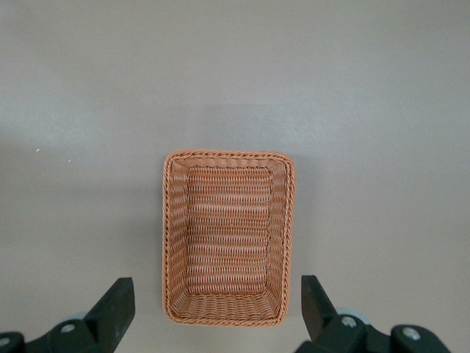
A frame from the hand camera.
How wide must the gripper open to fit around the basket? I need it in cm. Just the number.

24.0

What is the real-world size of the basket at its longest? I need it in cm. Just the number.

33.6

